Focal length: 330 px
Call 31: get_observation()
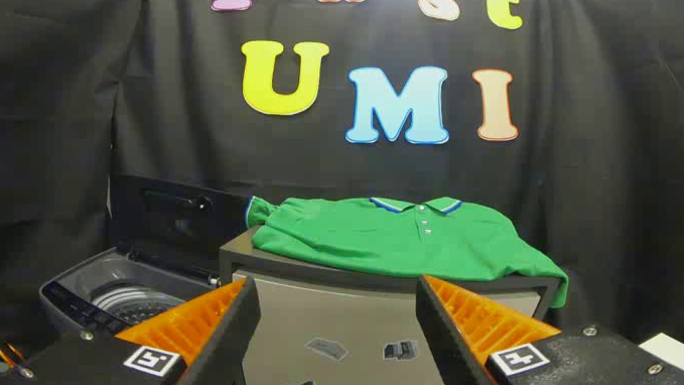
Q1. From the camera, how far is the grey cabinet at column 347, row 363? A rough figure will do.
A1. 35 centimeters.

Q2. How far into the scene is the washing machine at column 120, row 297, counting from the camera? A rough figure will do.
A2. 59 centimeters.

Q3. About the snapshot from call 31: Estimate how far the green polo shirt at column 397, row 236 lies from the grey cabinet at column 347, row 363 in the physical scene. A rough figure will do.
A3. 20 centimeters.

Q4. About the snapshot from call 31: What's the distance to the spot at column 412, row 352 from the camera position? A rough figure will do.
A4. 33 centimeters.

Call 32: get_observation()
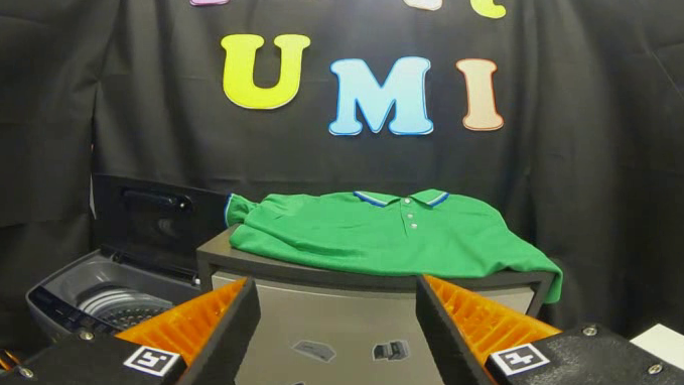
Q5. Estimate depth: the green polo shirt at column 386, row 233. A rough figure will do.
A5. 40 centimeters.

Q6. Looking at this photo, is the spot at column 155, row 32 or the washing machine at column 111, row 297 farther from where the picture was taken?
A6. The spot at column 155, row 32.

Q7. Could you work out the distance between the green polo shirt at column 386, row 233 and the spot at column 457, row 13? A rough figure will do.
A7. 109 centimeters.

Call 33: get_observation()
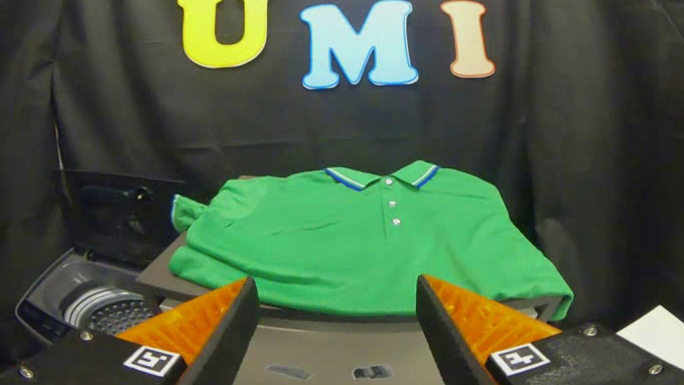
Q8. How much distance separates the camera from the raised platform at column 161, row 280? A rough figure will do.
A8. 25 centimeters.

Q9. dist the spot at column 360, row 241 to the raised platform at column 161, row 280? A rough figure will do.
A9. 19 centimeters.

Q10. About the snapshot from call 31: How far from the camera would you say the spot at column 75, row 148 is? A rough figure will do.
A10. 81 centimeters.

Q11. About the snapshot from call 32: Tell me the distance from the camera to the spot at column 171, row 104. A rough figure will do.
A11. 101 centimeters.

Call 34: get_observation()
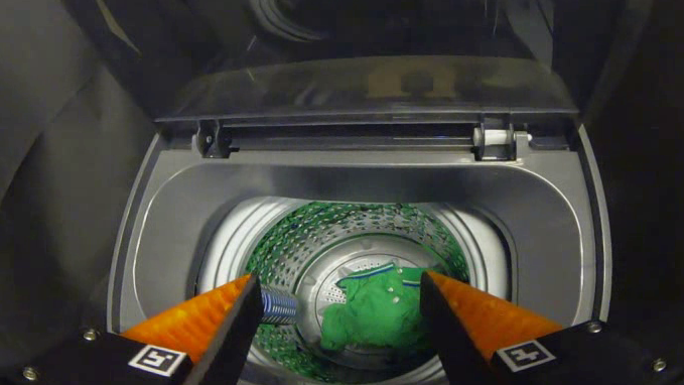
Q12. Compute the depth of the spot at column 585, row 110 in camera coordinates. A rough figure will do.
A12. 18 centimeters.

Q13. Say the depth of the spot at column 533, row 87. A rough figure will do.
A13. 17 centimeters.

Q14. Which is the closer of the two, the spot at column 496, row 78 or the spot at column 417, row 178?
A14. The spot at column 496, row 78.

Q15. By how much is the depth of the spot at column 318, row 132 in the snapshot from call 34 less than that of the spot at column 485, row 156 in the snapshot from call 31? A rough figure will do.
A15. 84 centimeters.

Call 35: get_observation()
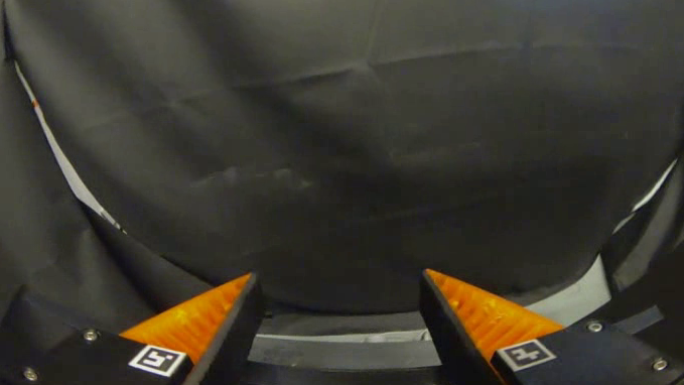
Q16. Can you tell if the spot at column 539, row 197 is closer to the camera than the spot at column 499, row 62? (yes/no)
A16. No.

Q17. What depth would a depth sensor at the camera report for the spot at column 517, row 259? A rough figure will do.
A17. 82 centimeters.

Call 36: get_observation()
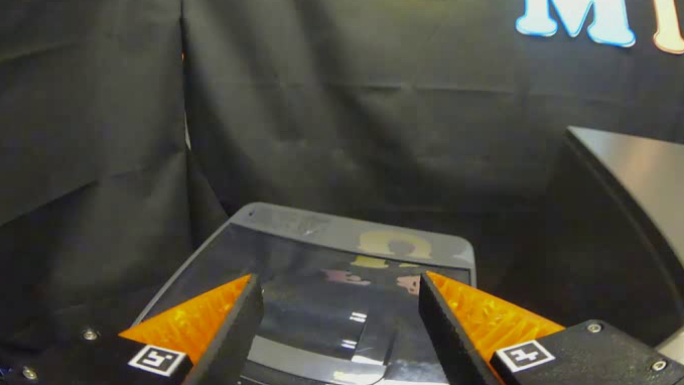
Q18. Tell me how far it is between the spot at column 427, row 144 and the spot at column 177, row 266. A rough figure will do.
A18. 78 centimeters.

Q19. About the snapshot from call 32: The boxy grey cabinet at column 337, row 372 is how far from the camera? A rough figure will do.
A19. 34 centimeters.

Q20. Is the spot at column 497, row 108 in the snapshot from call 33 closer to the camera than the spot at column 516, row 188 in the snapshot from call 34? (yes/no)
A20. No.

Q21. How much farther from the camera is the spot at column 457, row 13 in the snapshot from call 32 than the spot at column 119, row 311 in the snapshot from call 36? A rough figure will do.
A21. 32 centimeters.

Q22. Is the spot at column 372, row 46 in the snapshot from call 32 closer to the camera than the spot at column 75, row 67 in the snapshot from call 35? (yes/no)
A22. No.

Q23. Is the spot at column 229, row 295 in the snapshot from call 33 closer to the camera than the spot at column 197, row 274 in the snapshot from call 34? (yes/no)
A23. Yes.

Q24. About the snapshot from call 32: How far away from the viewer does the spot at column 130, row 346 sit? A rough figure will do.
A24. 7 centimeters.

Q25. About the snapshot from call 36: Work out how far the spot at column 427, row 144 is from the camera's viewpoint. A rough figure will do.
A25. 82 centimeters.

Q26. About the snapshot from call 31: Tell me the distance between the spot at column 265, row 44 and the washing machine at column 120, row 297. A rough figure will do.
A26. 105 centimeters.

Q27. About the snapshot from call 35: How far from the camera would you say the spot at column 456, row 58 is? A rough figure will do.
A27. 48 centimeters.

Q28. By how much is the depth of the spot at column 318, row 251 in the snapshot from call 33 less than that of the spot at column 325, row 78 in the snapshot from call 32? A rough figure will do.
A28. 77 centimeters.

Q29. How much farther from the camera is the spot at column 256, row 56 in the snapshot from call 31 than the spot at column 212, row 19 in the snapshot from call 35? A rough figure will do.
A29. 68 centimeters.

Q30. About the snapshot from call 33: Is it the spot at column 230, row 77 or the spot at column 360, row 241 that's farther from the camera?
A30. The spot at column 230, row 77.

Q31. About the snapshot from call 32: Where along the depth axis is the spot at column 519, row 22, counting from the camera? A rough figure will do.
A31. 99 centimeters.

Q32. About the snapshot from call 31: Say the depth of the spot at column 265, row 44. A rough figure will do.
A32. 108 centimeters.

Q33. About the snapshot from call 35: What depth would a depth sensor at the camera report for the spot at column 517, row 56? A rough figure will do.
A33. 48 centimeters.

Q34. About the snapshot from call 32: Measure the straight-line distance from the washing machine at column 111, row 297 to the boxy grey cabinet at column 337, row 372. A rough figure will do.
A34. 56 centimeters.

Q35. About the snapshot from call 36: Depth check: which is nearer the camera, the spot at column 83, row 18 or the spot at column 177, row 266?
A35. The spot at column 83, row 18.

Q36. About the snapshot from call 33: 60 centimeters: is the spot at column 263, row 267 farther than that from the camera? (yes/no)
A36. No.

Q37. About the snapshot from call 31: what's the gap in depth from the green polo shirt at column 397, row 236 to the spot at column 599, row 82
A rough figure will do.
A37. 40 centimeters.

